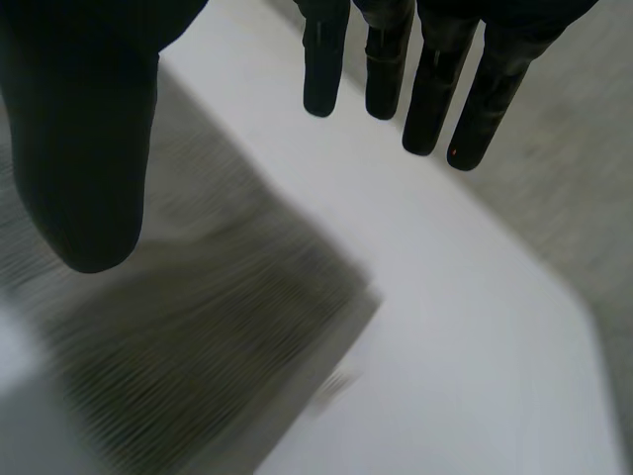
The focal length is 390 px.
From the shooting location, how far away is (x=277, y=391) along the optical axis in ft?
0.735

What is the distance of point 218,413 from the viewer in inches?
7.81

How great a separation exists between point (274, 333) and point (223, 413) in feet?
0.194

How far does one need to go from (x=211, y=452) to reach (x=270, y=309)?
0.093 m

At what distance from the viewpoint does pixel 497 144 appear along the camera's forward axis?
1.872ft

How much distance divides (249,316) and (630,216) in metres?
0.557

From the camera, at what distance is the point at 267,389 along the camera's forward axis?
22.1cm

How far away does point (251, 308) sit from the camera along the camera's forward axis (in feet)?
0.812

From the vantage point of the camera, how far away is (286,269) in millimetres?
287

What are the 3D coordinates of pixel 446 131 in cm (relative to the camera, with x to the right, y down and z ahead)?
(20.5, -15.8, 59.5)

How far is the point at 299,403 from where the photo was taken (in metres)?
0.226

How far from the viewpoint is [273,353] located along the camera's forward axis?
23.7 centimetres

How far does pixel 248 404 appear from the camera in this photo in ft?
0.690

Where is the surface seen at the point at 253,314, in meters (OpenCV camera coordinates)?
(-0.037, 0.050, 0.246)

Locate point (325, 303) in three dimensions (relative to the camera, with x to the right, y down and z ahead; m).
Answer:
(0.010, 0.051, 0.289)
